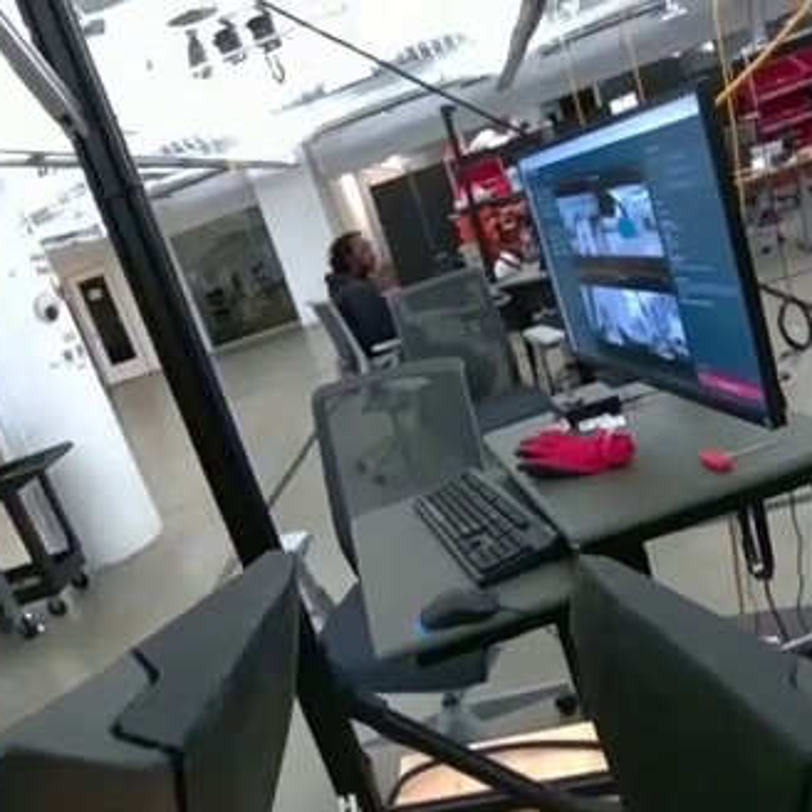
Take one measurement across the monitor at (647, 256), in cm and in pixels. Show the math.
Physical size ≈ 40.7 cm
Edges: (611, 118), (684, 394)
Size in pixels = √((684 − 611)² + (394 − 118)²) = 285 px
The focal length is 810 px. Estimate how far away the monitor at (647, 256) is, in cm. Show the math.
Distance from the camera = focal length × physical size / size in pixels = 810 × 40.7 / 285 = 115.7 cm
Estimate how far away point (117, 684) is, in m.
0.07
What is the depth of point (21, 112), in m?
4.14
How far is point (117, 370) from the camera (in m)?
5.69
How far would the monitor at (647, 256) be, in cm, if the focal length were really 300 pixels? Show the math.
Distance from the camera = focal length × physical size / size in pixels = 300 × 40.7 / 285 = 42.8 cm
